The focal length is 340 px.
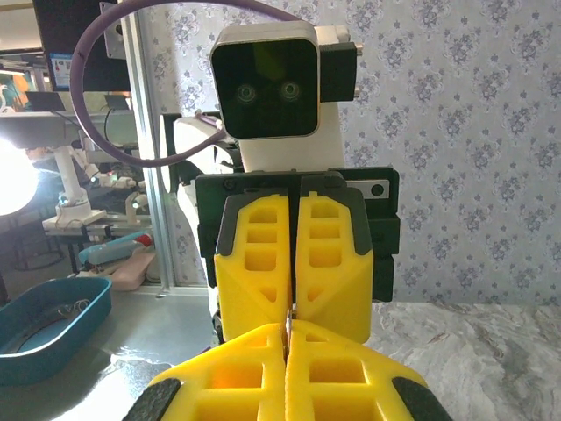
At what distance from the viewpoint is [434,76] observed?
636 millimetres

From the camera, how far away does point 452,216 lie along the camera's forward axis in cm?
70.1

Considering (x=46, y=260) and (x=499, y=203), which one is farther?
(x=46, y=260)

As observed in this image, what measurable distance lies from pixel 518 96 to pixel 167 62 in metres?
0.68

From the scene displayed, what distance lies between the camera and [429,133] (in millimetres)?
664

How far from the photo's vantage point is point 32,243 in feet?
9.94

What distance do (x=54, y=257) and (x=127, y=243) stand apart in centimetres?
266.1

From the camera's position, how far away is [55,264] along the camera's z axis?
2.91 metres

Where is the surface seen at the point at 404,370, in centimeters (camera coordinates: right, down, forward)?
(2.4, 3.1, 6.6)

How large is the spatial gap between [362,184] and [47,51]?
799 millimetres

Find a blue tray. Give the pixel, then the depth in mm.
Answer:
[44, 329], 657 mm

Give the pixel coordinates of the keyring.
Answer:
(287, 318)

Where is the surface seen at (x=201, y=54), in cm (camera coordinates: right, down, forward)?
(-15.9, -30.9, 67.3)

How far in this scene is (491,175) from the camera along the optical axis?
0.67 meters

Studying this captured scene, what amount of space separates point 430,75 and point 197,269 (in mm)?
642

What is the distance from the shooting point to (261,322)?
3.98 inches

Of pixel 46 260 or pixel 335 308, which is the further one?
pixel 46 260

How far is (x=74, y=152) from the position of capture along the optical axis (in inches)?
45.44

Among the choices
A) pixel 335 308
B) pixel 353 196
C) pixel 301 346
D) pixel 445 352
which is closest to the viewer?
pixel 301 346
